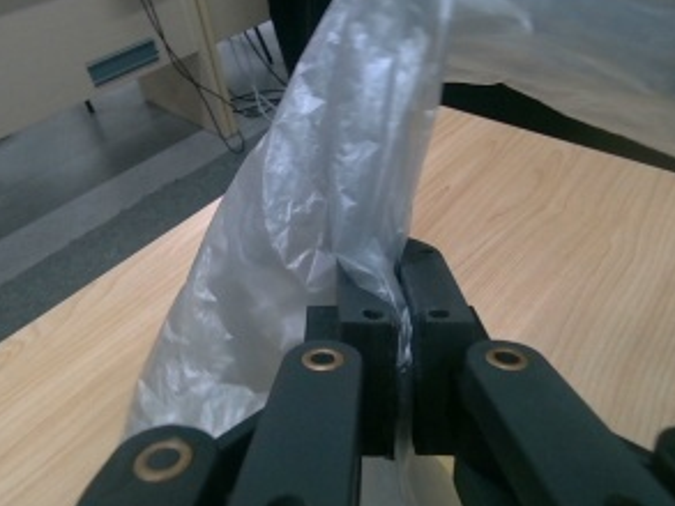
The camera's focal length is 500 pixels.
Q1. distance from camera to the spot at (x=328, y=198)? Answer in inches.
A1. Approximately 4 inches.

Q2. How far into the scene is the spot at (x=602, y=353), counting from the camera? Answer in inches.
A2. Approximately 14 inches.

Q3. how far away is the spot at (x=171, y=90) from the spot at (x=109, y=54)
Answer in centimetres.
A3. Approximately 46 centimetres.

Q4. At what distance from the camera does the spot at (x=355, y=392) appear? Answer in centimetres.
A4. Approximately 6 centimetres.

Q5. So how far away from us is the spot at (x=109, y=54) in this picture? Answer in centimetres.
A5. Approximately 135 centimetres.

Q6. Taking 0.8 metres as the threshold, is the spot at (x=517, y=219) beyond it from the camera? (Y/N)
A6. N.

